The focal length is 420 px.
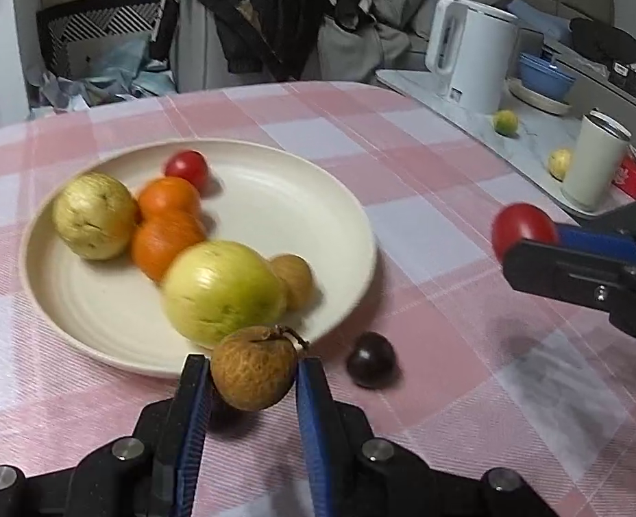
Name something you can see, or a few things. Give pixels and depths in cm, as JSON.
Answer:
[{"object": "small brown fruit", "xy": [253, 368], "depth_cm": 10.9}, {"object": "small tomato", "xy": [186, 167], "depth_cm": 26.1}, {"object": "cup", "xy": [594, 159], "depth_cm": 49.3}, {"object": "cream plate", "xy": [320, 214], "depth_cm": 26.8}, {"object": "clothes-draped chair", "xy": [265, 1], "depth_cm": 83.1}, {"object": "dark plum", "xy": [371, 359], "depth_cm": 18.2}]

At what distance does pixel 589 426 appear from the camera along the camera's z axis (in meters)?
0.185

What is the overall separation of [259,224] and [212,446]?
14.5cm

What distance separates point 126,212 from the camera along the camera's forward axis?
206 millimetres

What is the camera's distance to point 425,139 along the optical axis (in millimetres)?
411

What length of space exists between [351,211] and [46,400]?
0.645ft

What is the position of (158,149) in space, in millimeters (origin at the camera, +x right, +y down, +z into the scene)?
(-111, -78, 277)

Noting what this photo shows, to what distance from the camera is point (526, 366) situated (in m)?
0.212

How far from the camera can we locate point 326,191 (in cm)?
27.1

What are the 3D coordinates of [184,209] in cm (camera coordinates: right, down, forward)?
(-7.4, -2.8, 22.6)

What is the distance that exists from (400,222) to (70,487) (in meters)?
0.263

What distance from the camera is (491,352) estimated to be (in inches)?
8.51

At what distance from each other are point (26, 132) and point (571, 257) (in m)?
0.446

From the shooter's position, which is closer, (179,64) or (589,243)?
(589,243)

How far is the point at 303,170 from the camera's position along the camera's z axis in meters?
0.282

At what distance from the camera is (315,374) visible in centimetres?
11.1

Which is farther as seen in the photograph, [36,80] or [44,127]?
[36,80]

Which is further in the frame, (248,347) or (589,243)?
(589,243)
